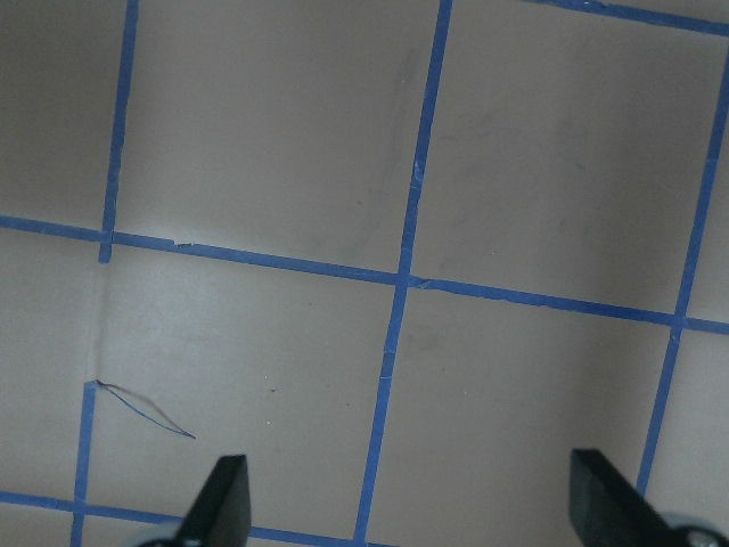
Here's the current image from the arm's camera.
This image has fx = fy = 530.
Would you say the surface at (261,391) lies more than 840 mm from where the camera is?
no
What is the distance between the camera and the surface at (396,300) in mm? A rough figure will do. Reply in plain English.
Estimated at 447 mm.
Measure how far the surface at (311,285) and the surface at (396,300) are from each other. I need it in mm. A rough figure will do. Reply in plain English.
approx 73 mm
